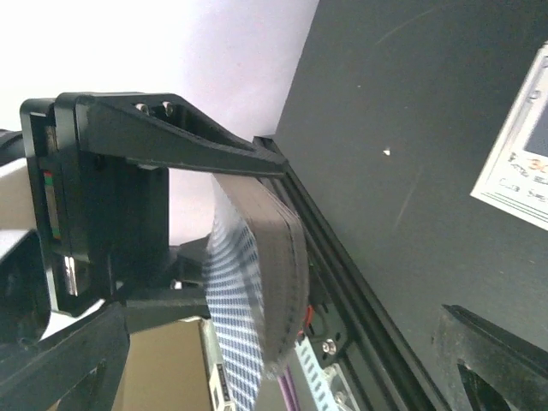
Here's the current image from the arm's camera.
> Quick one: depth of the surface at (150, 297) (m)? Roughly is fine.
0.15
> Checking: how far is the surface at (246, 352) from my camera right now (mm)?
108
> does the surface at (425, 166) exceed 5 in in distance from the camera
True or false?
True
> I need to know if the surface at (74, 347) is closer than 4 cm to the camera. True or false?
False
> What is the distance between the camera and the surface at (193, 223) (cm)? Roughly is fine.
72
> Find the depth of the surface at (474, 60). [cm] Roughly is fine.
24
